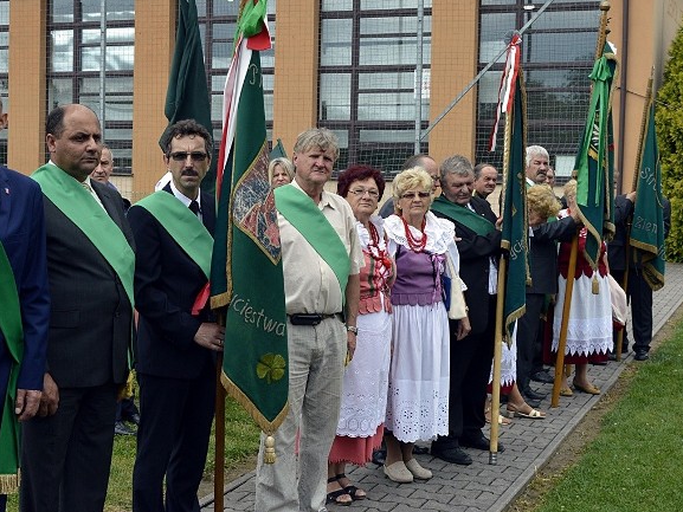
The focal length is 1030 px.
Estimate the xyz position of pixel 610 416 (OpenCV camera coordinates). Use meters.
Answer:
(2.30, 1.38, 8.86)

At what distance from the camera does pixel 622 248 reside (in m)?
11.4

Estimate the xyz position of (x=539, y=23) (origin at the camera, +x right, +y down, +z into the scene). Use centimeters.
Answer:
(360, -425, 1875)

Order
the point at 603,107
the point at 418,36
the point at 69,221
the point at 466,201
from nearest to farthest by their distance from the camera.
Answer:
the point at 69,221, the point at 466,201, the point at 603,107, the point at 418,36

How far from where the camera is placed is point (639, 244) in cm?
1105

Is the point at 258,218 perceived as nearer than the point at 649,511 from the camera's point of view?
Yes

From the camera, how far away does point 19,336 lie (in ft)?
12.9

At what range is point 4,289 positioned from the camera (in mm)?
3863

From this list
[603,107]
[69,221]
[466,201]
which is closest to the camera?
[69,221]

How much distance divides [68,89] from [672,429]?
15.5m

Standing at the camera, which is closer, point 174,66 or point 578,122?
point 174,66

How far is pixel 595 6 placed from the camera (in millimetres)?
17958

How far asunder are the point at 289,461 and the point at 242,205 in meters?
1.64

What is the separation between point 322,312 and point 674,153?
58.4ft

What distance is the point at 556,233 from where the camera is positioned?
9.04 metres

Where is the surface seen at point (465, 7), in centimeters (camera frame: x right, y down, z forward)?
(231, -461, 1908)

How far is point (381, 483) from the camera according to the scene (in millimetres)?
6867

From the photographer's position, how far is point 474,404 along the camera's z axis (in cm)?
787

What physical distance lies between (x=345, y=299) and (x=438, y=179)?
226 cm

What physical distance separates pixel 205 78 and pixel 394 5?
1341cm

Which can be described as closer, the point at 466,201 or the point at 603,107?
the point at 466,201

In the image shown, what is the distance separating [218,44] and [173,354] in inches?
623

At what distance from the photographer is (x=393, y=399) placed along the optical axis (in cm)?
687
